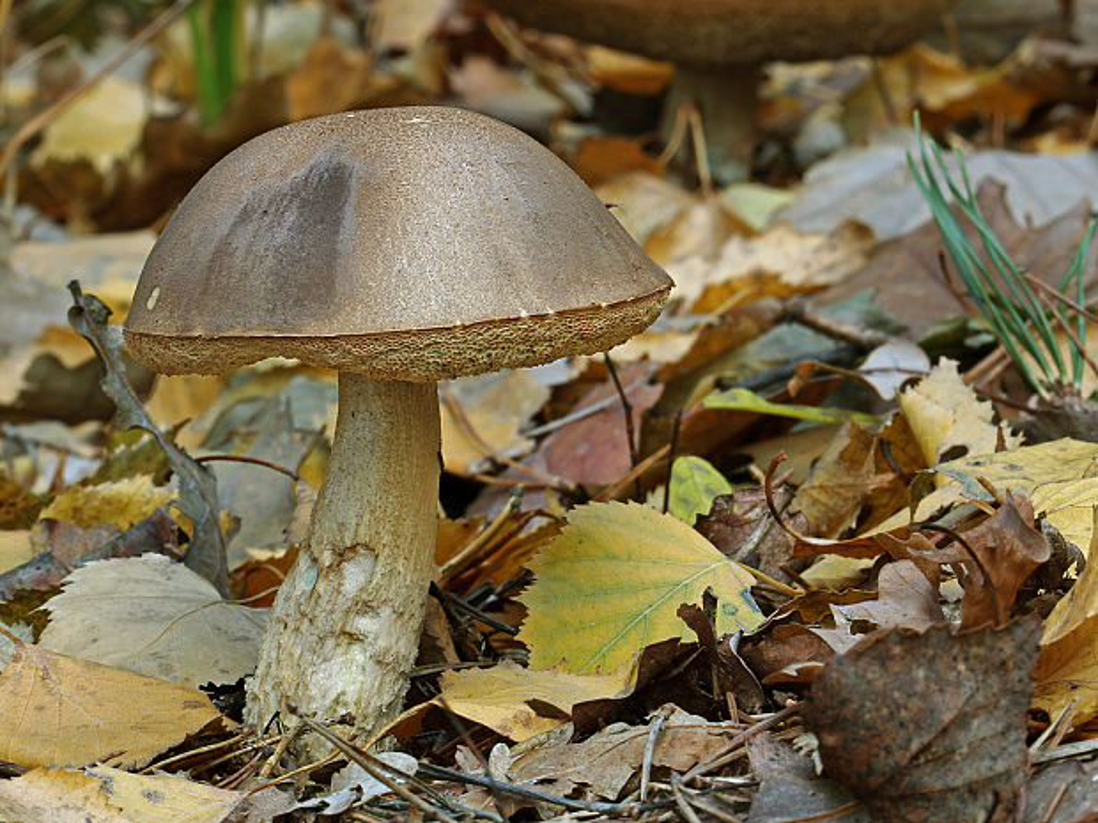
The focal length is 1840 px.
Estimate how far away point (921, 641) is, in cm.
28.7
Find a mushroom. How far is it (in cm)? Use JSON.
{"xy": [390, 324], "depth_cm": 30.1}
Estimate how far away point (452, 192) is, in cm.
31.7
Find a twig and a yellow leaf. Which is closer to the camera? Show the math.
Twig: pixel (539, 793), depth ≈ 30.9 cm
Yellow leaf: pixel (624, 588), depth ≈ 35.6 cm
Compare the depths: 30.9 < 35.6
Answer: twig
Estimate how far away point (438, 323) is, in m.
0.302
